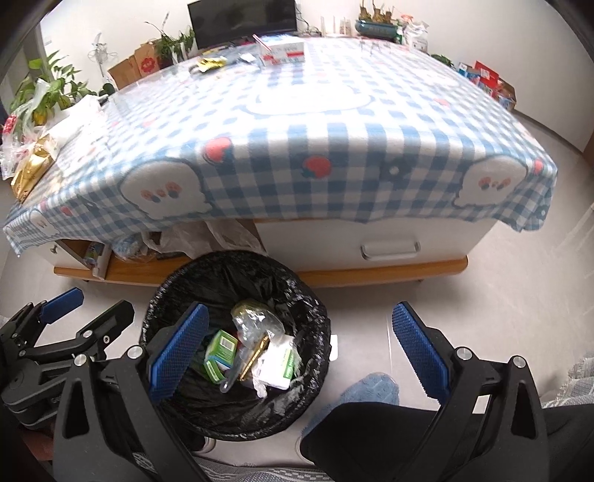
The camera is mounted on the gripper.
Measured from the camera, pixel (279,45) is 25 centimeters away.
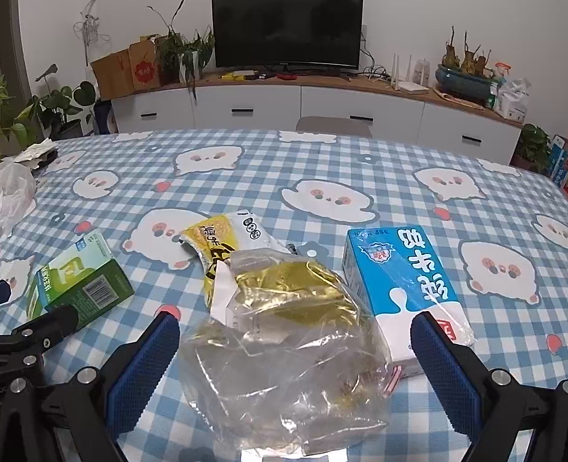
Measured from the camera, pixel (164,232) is 28 centimeters away.
